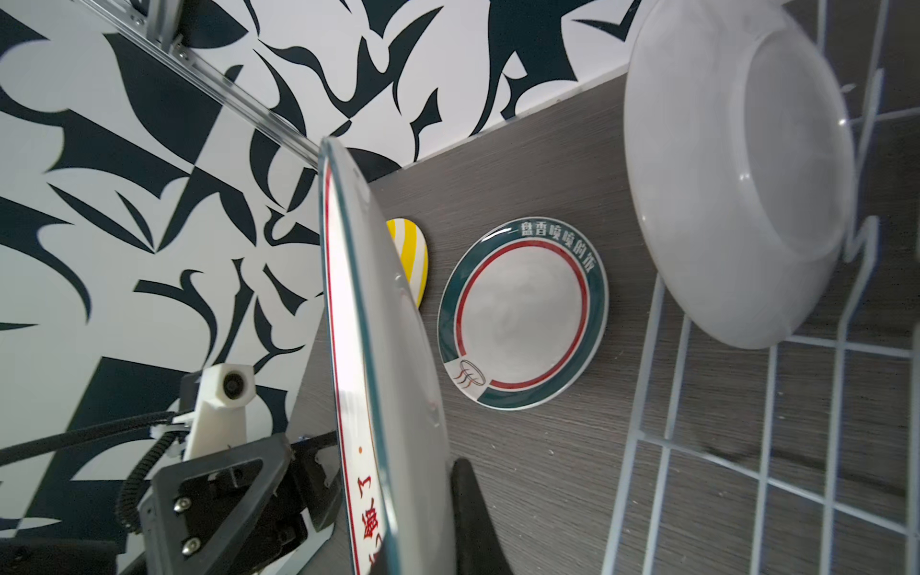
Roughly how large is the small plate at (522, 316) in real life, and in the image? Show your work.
Actual size ≈ 19.6 cm
Opposite edges: (487, 405), (559, 221)
Size in pixels = √((559 - 487)² + (405 - 221)²) = 198 px
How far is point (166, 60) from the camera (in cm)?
55.5
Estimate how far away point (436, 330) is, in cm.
44.8
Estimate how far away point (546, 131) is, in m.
0.437
